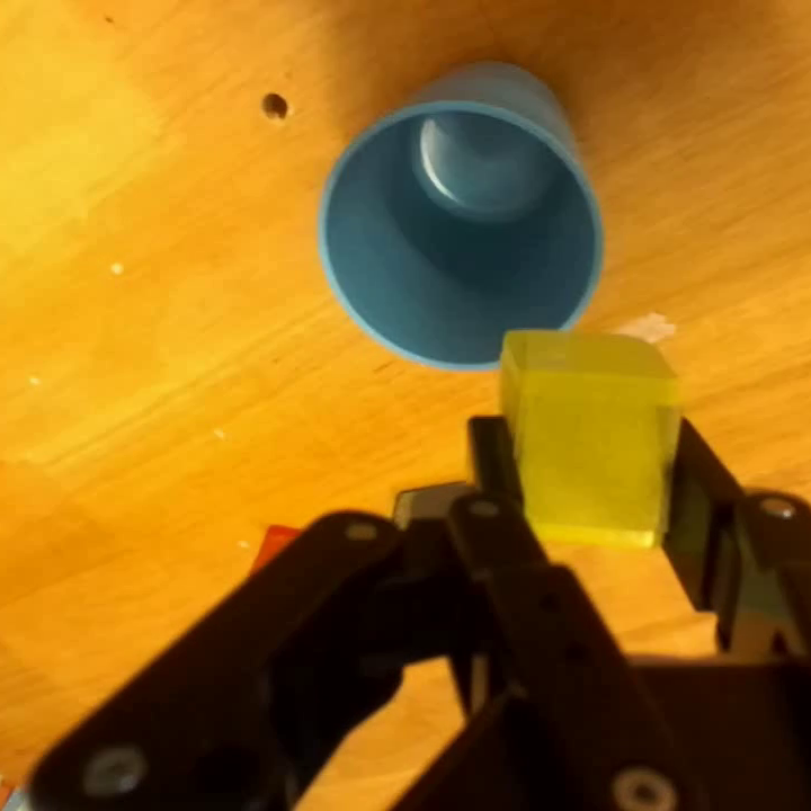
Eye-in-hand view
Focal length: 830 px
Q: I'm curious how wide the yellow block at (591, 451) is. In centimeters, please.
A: 3.1 cm.
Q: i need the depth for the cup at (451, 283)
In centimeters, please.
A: 27.3 cm.
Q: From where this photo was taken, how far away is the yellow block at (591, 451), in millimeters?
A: 151 mm.
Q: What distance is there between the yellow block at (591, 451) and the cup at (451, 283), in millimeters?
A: 134 mm.
